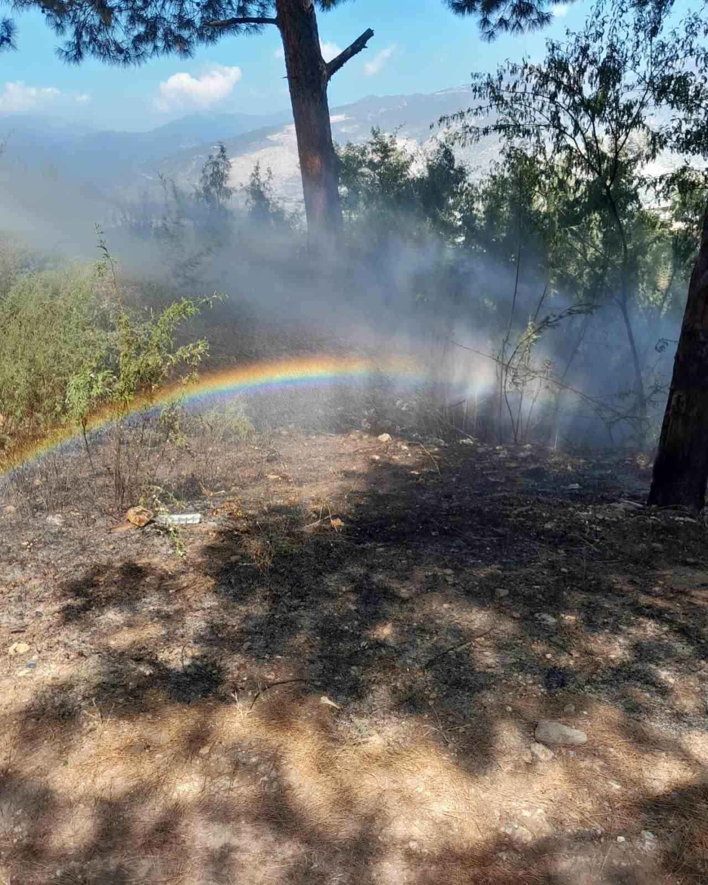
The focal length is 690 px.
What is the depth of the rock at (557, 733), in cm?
217.4
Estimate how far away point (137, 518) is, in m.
3.727
